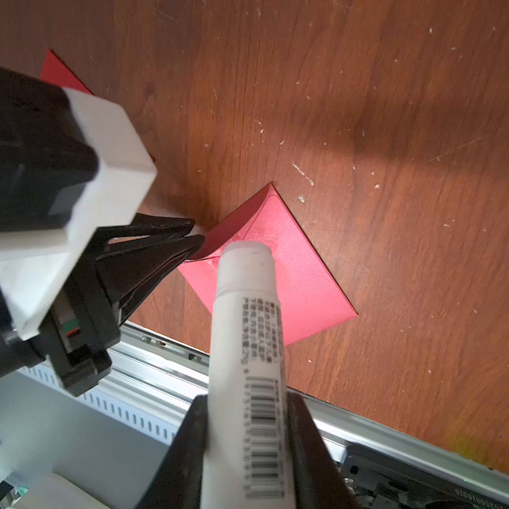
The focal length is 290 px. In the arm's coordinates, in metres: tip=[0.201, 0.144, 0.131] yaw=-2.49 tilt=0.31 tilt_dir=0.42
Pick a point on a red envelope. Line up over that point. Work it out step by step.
Red envelope: at (314, 303)
Where the gripper would land: (303, 260)
Offset right in the image: about 0.011 m
Offset up in the image: about -0.031 m
Image right, in the arm's axes = (cos(yaw), sin(yaw)) = (cos(-2.49), sin(-2.49)) = (-0.795, -0.606)
Image up, in the arm's axes = (-sin(yaw), cos(yaw)) = (0.606, -0.795)
Move = offset right * image right + offset up * image up = 0.011 * (-0.795, -0.606) + (-0.031) * (0.606, -0.795) = (-0.028, 0.018) m
Goal = tip + move = (0.201, 0.144) + (-0.028, 0.018) = (0.173, 0.162) m
Distance to move = sqrt((-0.028)^2 + 0.018^2) = 0.033 m
Lined up to begin with (within 0.02 m)? 0.033 >= 0.02, so no
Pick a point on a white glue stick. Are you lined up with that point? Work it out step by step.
White glue stick: at (246, 458)
Where the gripper would land: (303, 260)
Offset right in the image: about 0.005 m (measured parallel to the ground, though from here the point appears left of the landing spot)
Offset up in the image: about 0.011 m (measured parallel to the ground, though from here the point appears below the landing spot)
Image right, in the arm's axes = (cos(yaw), sin(yaw)) = (cos(-2.49), sin(-2.49)) = (-0.795, -0.606)
Image up, in the arm's axes = (-sin(yaw), cos(yaw)) = (0.606, -0.795)
Move = offset right * image right + offset up * image up = 0.005 * (-0.795, -0.606) + 0.011 * (0.606, -0.795) = (0.003, -0.012) m
Goal = tip + move = (0.201, 0.144) + (0.003, -0.012) = (0.204, 0.132) m
Distance to move = sqrt(0.003^2 + (-0.012)^2) = 0.012 m
Lined up (within 0.02 m)? 0.012 < 0.02, so yes
